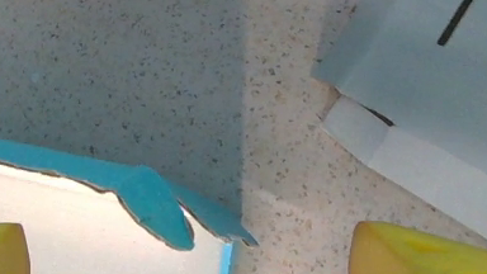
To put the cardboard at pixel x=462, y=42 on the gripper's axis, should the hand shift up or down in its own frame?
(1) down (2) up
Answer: (1)
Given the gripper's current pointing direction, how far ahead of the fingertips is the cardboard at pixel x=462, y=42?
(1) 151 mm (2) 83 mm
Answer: (1)
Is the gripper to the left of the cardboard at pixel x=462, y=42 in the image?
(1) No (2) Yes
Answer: (2)
